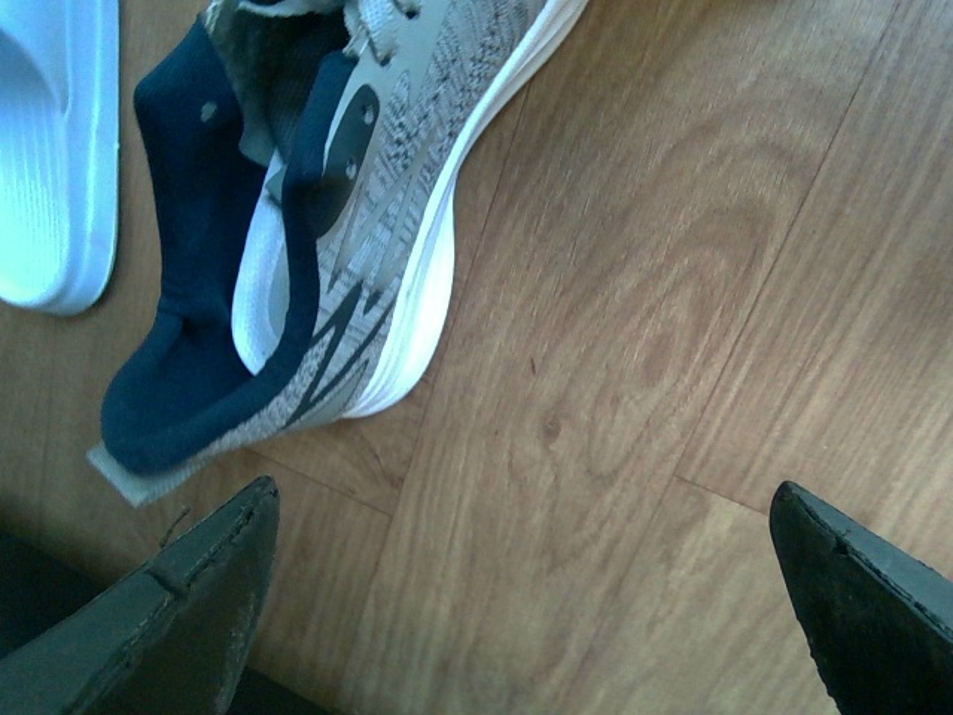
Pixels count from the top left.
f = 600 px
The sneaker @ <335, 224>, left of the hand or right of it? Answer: Left
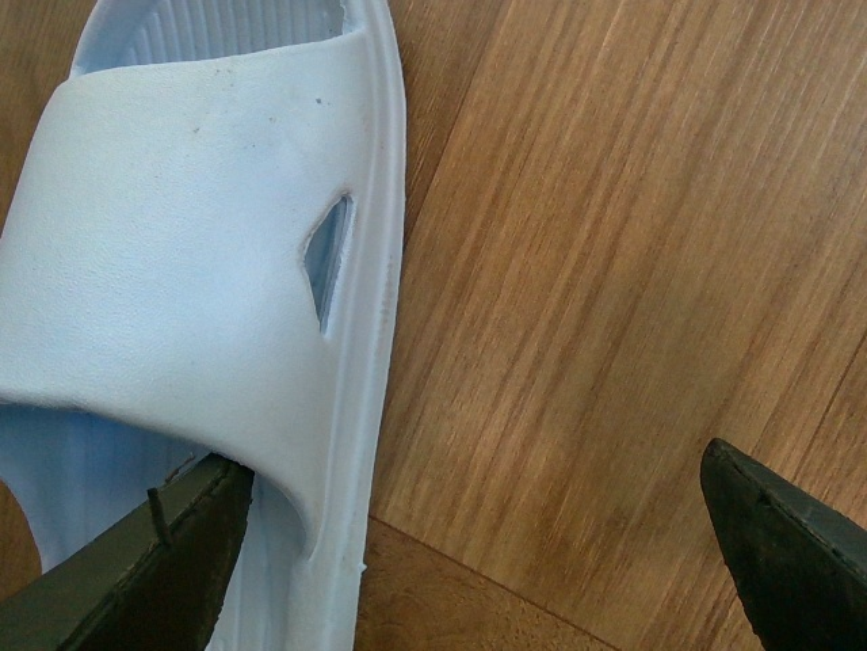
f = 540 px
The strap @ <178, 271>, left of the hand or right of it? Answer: Left
